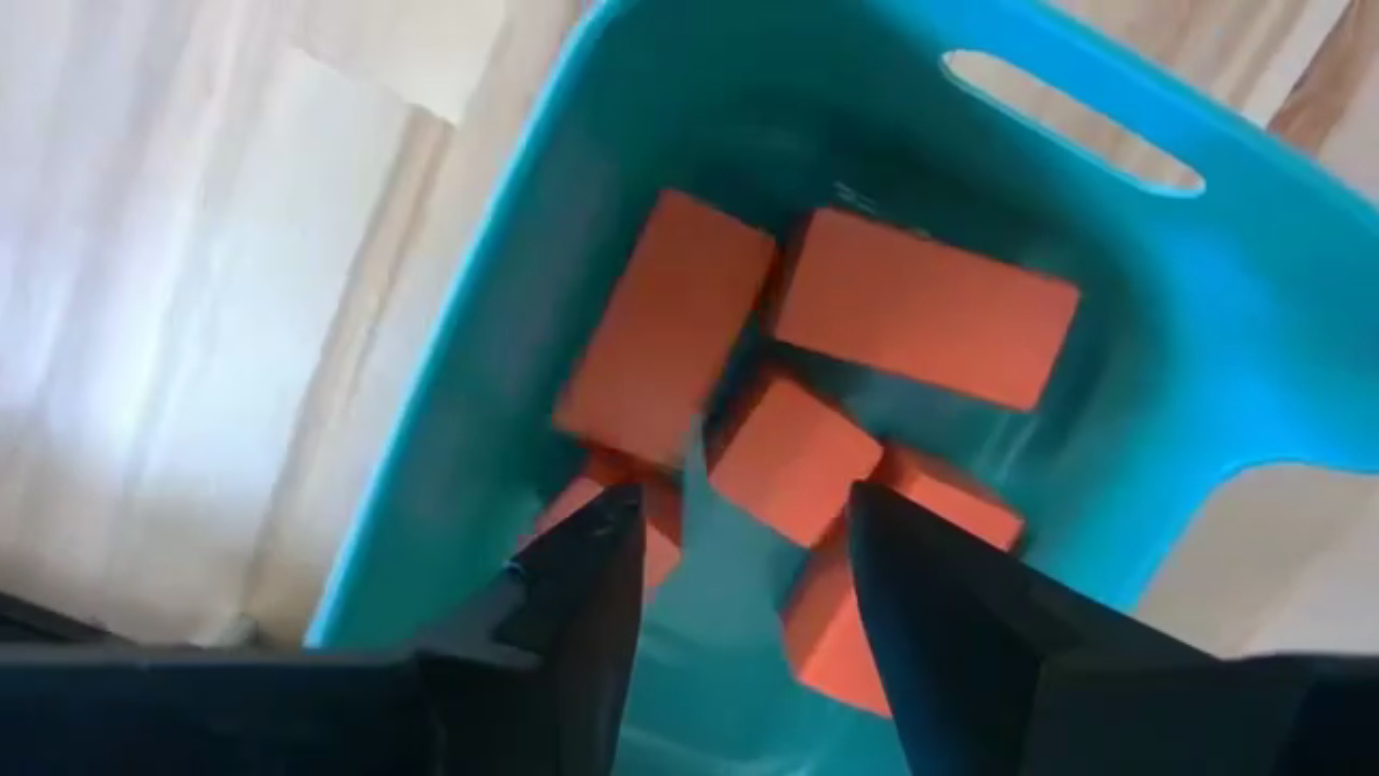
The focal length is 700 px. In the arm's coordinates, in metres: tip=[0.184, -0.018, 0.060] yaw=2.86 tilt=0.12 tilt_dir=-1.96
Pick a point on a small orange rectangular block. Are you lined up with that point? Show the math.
Small orange rectangular block: pixel (908, 305)
Spot straight below the gripper: (736, 422)
Offset right in the picture ≈ 0.037 m
Offset up in the picture ≈ 0.028 m
Picture right, in the arm's axes = (cos(yaw), sin(yaw)) = (cos(2.86), sin(2.86)) = (-0.961, 0.278)
Picture up, in the arm's axes = (-sin(yaw), cos(yaw)) = (-0.278, -0.961)
Move = offset right · picture right + offset up · picture up = 0.037 · (-0.961, 0.278) + 0.028 · (-0.278, -0.961) = (-0.043, -0.017) m
New position = tip + move = (0.184, -0.018) + (-0.043, -0.017) = (0.141, -0.035) m
Distance to move = √((-0.043)² + (-0.017)²) = 0.046 m
Lined up (within 0.02 m)? 0.046 ≥ 0.02, so no
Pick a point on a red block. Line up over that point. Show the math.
Red block: pixel (791, 453)
Spot straight below the gripper: (736, 422)
Offset right in the picture ≈ 0.014 m
Offset up in the picture ≈ -0.008 m
Picture right, in the arm's axes = (cos(yaw), sin(yaw)) = (cos(2.86), sin(2.86)) = (-0.961, 0.278)
Picture up, in the arm's axes = (-sin(yaw), cos(yaw)) = (-0.278, -0.961)
Move = offset right · picture right + offset up · picture up = 0.014 · (-0.961, 0.278) + (-0.008) · (-0.278, -0.961) = (-0.011, 0.012) m
New position = tip + move = (0.184, -0.018) + (-0.011, 0.012) = (0.173, -0.006) m
Distance to move = √((-0.011)² + 0.012²) = 0.016 m
Lined up before moving (within 0.02 m)? 0.016 < 0.02, so yes
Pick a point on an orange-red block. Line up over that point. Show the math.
Orange-red block: pixel (826, 636)
Spot straight below the gripper: (736, 422)
Offset right in the picture ≈ 0.023 m
Offset up in the picture ≈ -0.054 m
Picture right, in the arm's axes = (cos(yaw), sin(yaw)) = (cos(2.86), sin(2.86)) = (-0.961, 0.278)
Picture up, in the arm's axes = (-sin(yaw), cos(yaw)) = (-0.278, -0.961)
Move = offset right · picture right + offset up · picture up = 0.023 · (-0.961, 0.278) + (-0.054) · (-0.278, -0.961) = (-0.007, 0.058) m
New position = tip + move = (0.184, -0.018) + (-0.007, 0.058) = (0.177, 0.040) m
Distance to move = √((-0.007)² + 0.058²) = 0.058 m
Lined up before moving (within 0.02 m)? 0.058 ≥ 0.02, so no
